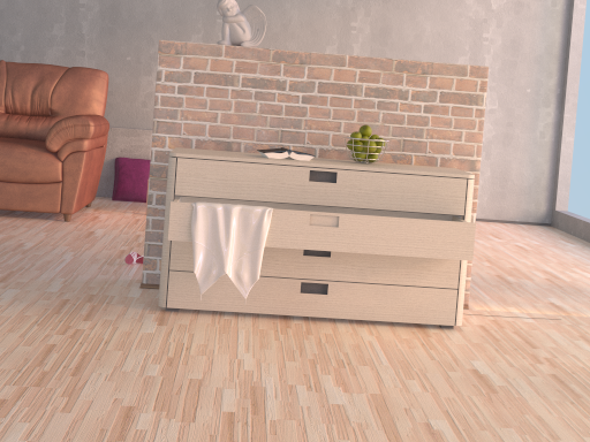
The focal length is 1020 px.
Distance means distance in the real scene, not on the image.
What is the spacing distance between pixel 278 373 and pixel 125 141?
15.9ft

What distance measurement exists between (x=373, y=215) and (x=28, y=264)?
1.84m

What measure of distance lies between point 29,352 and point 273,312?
1047 mm

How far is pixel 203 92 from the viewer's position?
4.30m

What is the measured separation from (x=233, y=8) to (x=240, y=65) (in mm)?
253

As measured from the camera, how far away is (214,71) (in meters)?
4.29

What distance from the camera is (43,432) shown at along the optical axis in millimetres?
2525

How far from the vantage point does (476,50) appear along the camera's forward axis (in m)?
7.97

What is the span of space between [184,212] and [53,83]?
3517mm

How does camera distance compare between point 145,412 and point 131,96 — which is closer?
point 145,412

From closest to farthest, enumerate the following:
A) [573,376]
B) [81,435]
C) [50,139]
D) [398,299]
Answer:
[81,435], [573,376], [398,299], [50,139]

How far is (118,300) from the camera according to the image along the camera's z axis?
4.09 m

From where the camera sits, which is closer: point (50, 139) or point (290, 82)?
point (290, 82)

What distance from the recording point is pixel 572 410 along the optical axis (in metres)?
3.04

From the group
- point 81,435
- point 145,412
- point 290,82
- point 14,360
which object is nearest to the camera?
point 81,435

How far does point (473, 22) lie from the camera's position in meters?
7.95

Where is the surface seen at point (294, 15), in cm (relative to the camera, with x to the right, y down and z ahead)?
(0, -160, 788)

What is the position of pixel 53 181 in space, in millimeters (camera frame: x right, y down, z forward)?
(-1459, -243, 6209)

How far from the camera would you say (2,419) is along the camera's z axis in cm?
259

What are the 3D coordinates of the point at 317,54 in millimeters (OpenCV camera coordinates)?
(96, -708, 4304)

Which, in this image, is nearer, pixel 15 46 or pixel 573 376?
pixel 573 376

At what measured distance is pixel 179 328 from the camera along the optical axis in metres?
3.70

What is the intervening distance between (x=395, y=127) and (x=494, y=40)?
12.9 feet
